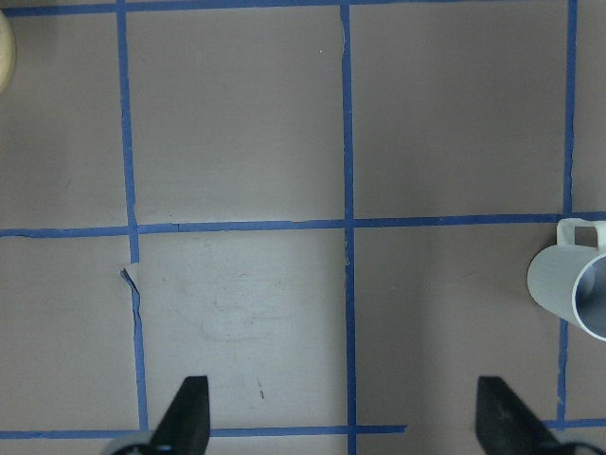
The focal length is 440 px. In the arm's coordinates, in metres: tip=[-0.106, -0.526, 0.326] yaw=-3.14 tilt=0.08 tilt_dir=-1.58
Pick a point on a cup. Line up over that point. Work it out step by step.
Cup: pixel (572, 288)
Going straight down, the gripper lands at: (319, 270)
Offset right in the image ≈ 0.225 m
Offset up in the image ≈ -0.009 m
Image right, in the arm's axes = (cos(yaw), sin(yaw)) = (cos(-3.14), sin(-3.14)) = (-1.000, -0.002)
Image up, in the arm's axes = (-sin(yaw), cos(yaw)) = (0.002, -1.000)
Move = offset right · image right + offset up · image up = 0.225 · (-1.000, -0.002) + (-0.009) · (0.002, -1.000) = (-0.225, 0.009) m
Goal = tip + move = (-0.106, -0.526) + (-0.225, 0.009) = (-0.331, -0.517) m
Distance to move = √((-0.225)² + 0.009²) = 0.225 m
Lined up to begin with (within 0.02 m)? 0.225 ≥ 0.02, so no
